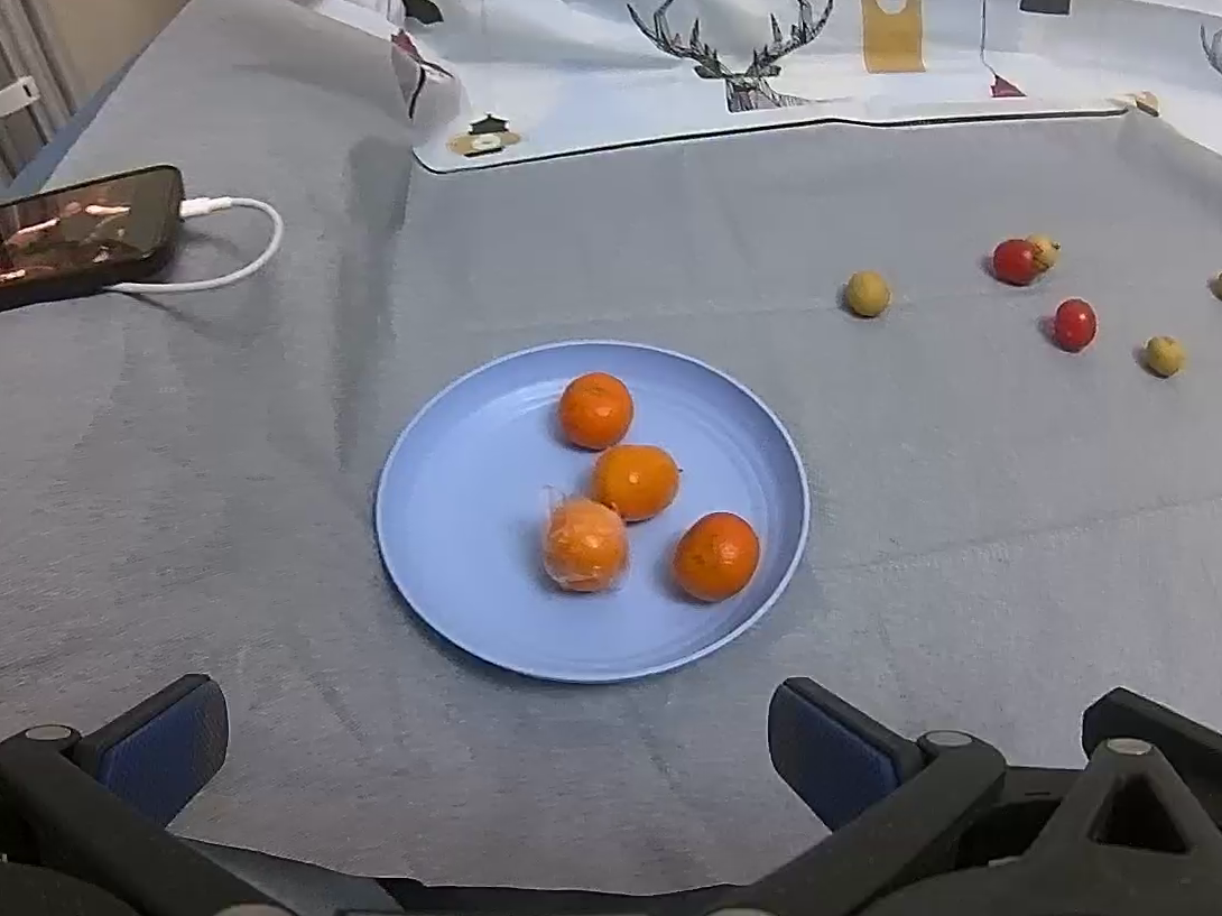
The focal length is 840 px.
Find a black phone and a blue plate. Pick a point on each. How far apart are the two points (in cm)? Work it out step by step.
Black phone: at (107, 231), depth: about 31.7 cm
Blue plate: at (473, 479), depth: about 41.2 cm
Offset in the image plane: about 18.8 cm
Depth offset = 41.2 - 31.7 = 9.5 cm
Total distance = sqrt(offset in the image plane^2 + depth offset^2) = sqrt(18.8^2 + 9.5^2) = 21.1 cm
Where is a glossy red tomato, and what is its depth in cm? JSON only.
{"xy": [1077, 322], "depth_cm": 42.2}
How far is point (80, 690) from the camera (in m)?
0.233
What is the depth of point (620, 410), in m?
0.412
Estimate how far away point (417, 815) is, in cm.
29.2
